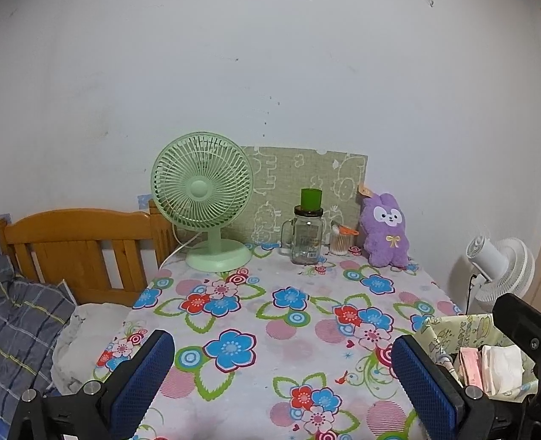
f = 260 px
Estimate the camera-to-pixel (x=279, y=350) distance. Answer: Seen from the camera, pixel (x=279, y=350) lies at a depth of 36.9 cm.
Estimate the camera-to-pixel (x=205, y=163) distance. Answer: Seen from the camera, pixel (x=205, y=163) lies at a depth of 49.6 cm.
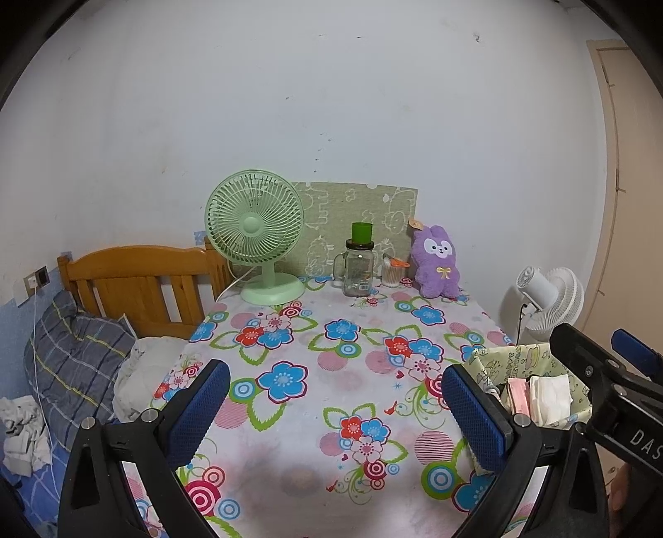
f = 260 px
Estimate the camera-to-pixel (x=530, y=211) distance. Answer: Seen from the camera, pixel (x=530, y=211) lies at a depth of 70.8 cm.
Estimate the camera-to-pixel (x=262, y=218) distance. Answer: Seen from the camera, pixel (x=262, y=218) lies at a depth of 48.3 cm.
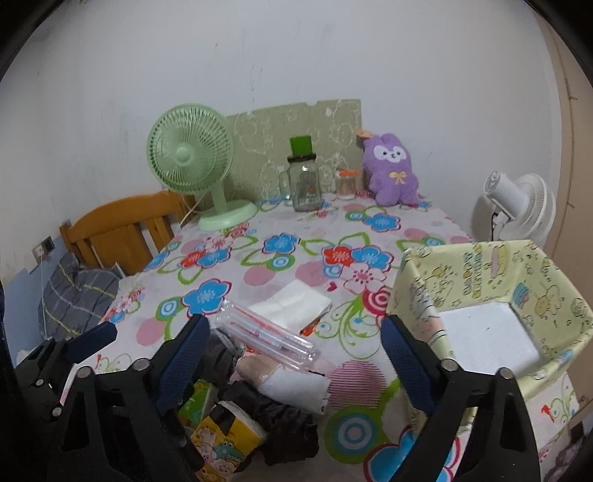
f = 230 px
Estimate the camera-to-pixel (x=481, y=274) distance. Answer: Seen from the camera, pixel (x=481, y=274) lies at a depth of 18.9 cm.
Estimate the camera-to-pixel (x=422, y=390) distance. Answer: Seen from the camera, pixel (x=422, y=390) lies at a depth of 6.2 cm.
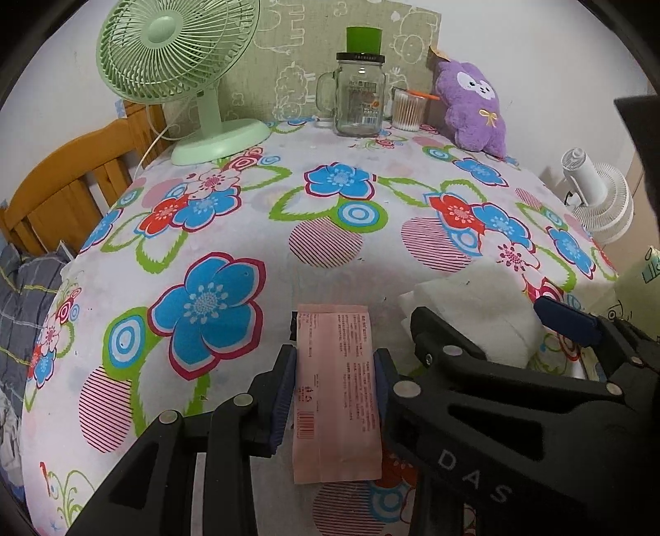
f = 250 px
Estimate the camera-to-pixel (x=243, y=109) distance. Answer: Seen from the camera, pixel (x=243, y=109) lies at a depth of 38.5 cm.
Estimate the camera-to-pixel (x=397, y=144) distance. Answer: Seen from the camera, pixel (x=397, y=144) lies at a depth of 32.6 cm.
